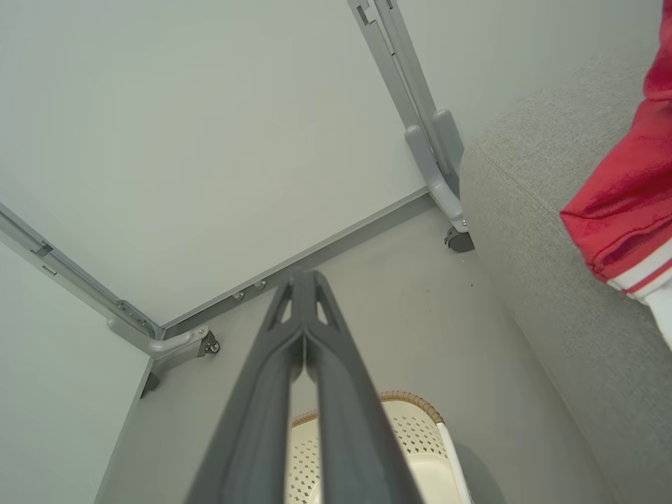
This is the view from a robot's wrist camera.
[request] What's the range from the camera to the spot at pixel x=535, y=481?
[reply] 0.452 meters
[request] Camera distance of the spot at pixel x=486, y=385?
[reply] 0.565 meters
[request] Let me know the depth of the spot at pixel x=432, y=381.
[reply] 0.606 meters
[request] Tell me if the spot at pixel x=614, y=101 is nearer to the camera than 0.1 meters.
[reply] no
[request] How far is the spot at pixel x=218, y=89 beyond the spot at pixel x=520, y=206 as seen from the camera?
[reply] 0.342 meters
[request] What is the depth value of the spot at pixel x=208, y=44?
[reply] 0.644 meters
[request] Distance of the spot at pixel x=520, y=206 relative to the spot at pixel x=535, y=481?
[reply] 0.354 meters
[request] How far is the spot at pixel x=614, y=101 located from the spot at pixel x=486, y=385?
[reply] 0.417 meters
